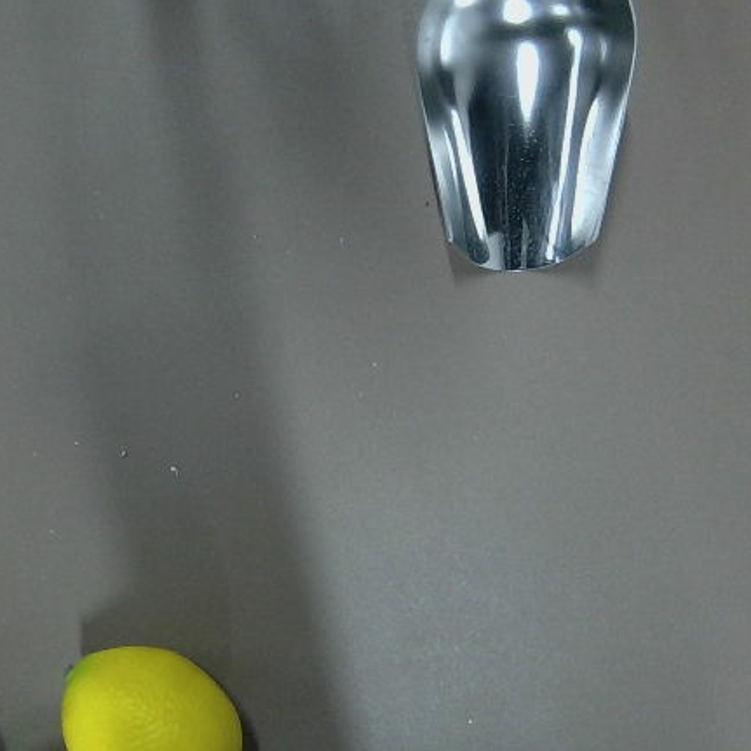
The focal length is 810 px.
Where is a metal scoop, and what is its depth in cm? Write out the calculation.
Pixel: (525, 53)
Opposite edges: (422, 92), (628, 92)
Apparent span = 628 − 422 = 206 px
True span ≈ 9.2 cm
Distance from the camera = focal length × true span ÷ apparent span = 810 × 9.2 ÷ 206 = 36.2 cm
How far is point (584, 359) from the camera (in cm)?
39.4
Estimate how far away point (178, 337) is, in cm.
40.4
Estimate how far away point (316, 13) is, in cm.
40.0
